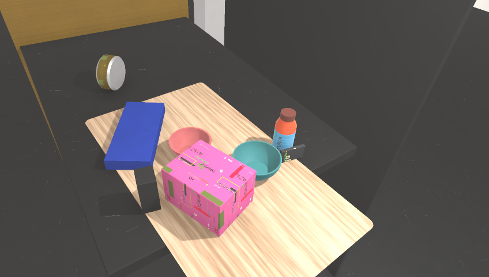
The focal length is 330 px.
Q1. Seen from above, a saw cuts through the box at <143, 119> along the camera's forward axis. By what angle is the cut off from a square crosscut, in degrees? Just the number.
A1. 87

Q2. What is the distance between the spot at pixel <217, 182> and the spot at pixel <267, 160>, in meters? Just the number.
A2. 0.170

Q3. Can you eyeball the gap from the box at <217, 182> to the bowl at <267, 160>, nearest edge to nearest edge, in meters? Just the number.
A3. 0.016

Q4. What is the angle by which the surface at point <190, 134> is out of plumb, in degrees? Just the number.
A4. 23

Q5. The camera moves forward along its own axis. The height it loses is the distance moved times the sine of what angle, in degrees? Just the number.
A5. 41

